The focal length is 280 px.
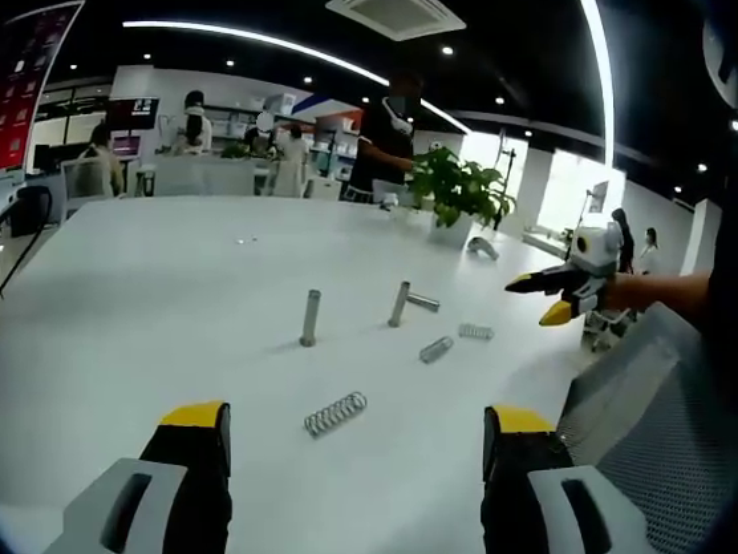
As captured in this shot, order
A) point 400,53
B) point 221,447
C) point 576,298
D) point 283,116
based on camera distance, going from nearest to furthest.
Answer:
point 221,447, point 576,298, point 400,53, point 283,116

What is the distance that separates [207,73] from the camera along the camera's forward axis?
3.42 metres

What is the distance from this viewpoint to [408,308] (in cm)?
40.5

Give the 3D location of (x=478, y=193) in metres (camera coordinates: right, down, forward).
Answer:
(0.359, -0.273, 0.842)

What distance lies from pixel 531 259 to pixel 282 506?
131.3 centimetres

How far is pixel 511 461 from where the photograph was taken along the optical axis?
0.215 ft

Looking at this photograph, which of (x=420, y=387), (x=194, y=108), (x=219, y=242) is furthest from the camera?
(x=194, y=108)

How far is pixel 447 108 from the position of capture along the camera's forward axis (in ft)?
15.84

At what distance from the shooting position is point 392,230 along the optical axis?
94.2 cm

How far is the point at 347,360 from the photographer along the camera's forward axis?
0.874 ft

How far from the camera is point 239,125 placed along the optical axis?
13.821 feet

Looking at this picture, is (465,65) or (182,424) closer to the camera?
(182,424)

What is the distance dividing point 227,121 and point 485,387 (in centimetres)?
548.2

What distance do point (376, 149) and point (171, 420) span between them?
1596 mm

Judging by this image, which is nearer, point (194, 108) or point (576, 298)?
point (576, 298)

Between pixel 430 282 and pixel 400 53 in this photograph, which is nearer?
pixel 430 282

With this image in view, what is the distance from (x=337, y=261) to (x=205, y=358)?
352mm

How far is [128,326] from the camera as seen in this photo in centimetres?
21.0

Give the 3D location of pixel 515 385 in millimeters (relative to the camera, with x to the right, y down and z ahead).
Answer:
(167, 123, 271)

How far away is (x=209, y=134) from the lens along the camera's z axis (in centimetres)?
190.1

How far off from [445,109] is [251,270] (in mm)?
5891

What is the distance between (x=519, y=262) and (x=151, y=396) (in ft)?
3.71

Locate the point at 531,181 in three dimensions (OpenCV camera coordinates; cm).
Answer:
(309.8, -181.0, 448.3)
